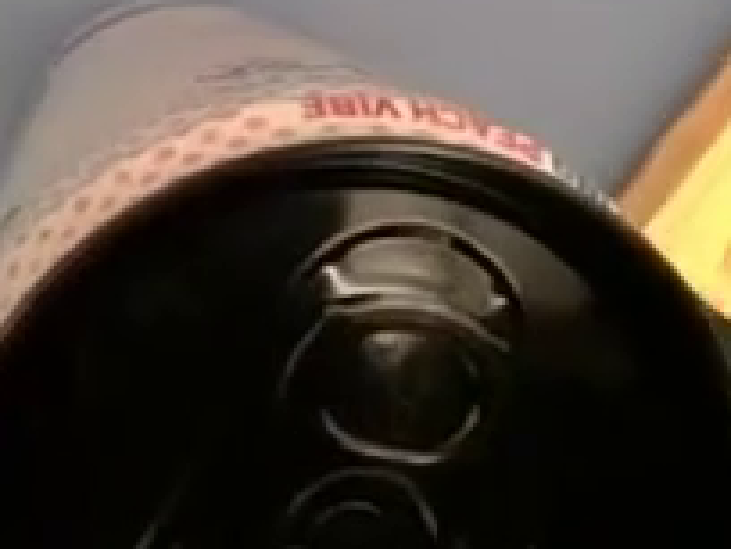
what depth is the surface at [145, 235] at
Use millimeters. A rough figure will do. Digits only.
71
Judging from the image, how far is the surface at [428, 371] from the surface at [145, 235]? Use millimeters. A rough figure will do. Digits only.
20
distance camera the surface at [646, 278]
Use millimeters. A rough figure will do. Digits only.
79
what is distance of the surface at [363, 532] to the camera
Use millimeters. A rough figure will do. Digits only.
78
